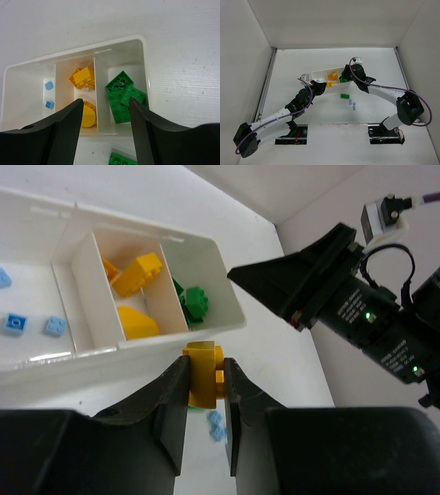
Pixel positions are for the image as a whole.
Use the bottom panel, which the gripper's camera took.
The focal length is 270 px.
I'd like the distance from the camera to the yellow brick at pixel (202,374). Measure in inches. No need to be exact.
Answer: 6 inches or so.
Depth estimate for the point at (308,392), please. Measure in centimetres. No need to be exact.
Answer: It's 63 centimetres away.
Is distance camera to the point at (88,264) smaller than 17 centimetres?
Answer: nope
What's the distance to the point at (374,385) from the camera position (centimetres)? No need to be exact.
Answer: I'd estimate 69 centimetres.
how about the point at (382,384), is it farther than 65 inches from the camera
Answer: nope
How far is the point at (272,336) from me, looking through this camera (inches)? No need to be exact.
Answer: Somewhere near 24 inches.
